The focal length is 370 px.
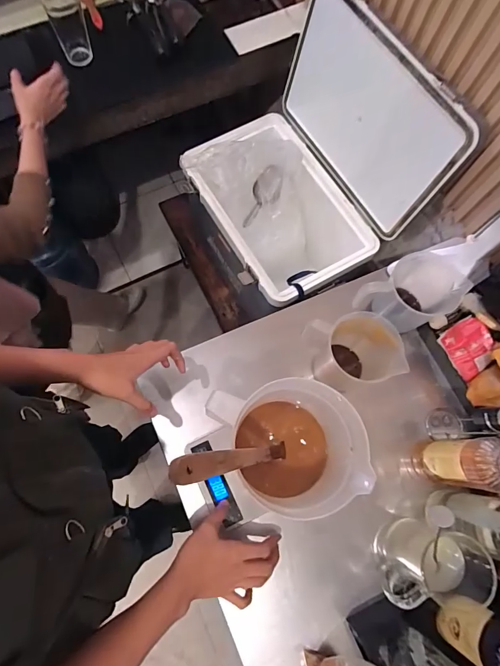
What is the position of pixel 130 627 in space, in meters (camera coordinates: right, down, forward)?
(-0.145, 0.355, 0.419)

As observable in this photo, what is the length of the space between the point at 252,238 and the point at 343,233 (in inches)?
13.57

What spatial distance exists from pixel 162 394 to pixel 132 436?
77.3 cm

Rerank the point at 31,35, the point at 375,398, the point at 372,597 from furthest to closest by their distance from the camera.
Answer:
1. the point at 31,35
2. the point at 375,398
3. the point at 372,597

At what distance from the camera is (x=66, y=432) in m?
0.41

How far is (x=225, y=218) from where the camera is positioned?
0.91 meters

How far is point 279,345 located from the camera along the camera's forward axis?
2.388ft

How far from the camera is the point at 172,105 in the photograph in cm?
91.1

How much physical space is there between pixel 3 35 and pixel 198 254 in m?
0.71

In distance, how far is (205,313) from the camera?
1651 millimetres

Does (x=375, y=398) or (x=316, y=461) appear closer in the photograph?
(x=316, y=461)

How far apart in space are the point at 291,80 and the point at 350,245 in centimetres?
47.7

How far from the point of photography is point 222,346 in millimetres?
728

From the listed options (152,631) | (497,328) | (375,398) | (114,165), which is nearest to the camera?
(152,631)

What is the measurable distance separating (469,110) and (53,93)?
748mm

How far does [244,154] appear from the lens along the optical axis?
85.9 centimetres

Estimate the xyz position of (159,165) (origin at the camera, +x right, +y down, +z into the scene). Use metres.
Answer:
(-0.406, -0.730, 1.618)

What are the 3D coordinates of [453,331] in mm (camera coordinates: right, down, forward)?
(348, 1, 675)

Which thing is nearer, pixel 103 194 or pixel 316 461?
pixel 316 461

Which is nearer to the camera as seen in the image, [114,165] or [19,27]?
[19,27]

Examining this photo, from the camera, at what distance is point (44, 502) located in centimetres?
31.8

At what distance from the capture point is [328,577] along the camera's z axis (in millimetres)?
632

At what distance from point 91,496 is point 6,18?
108.1 cm
